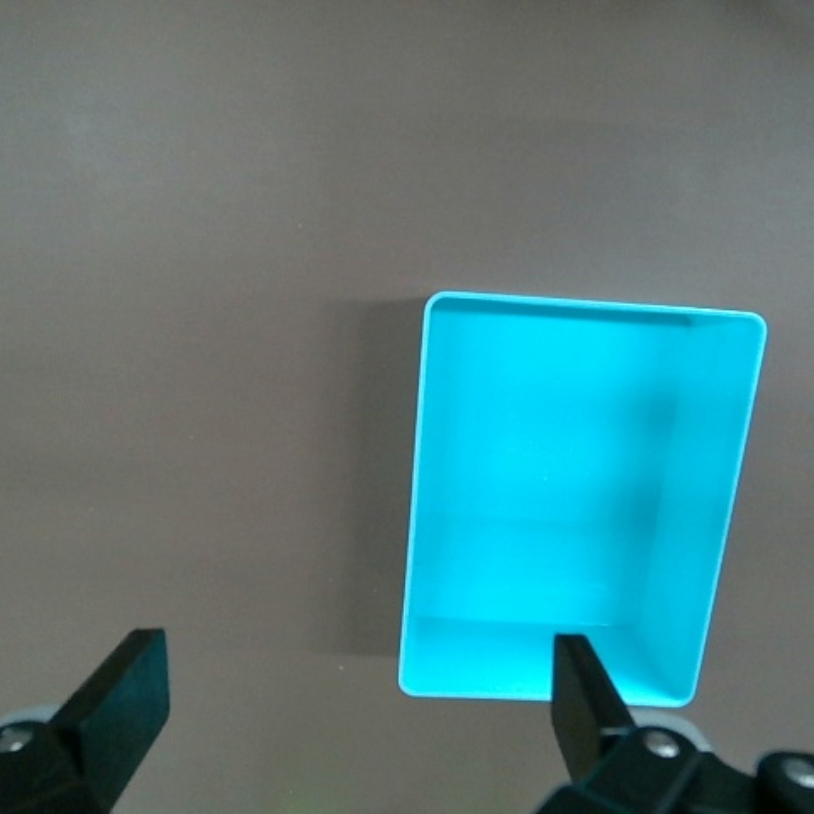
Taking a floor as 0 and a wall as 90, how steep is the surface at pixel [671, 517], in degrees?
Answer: 83°
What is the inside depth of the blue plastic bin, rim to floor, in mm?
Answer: 93 mm
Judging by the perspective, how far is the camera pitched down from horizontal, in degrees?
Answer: 77°
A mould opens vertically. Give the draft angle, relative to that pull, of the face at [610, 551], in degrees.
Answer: 89°
